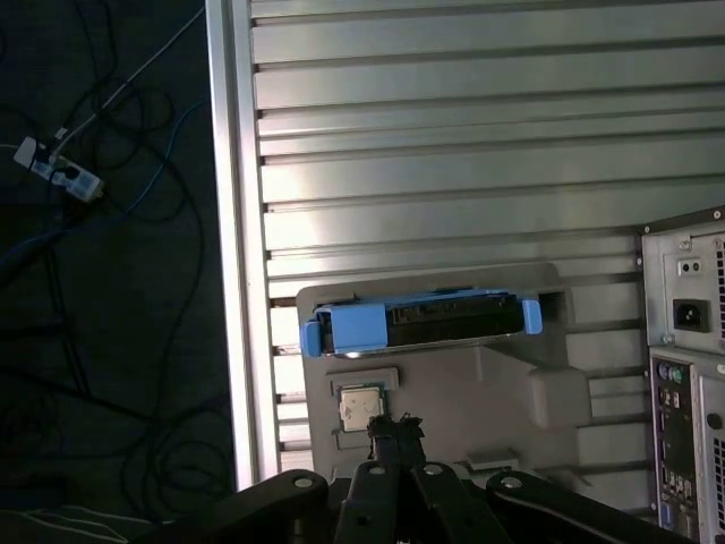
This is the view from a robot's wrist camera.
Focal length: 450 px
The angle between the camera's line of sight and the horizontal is 88°.
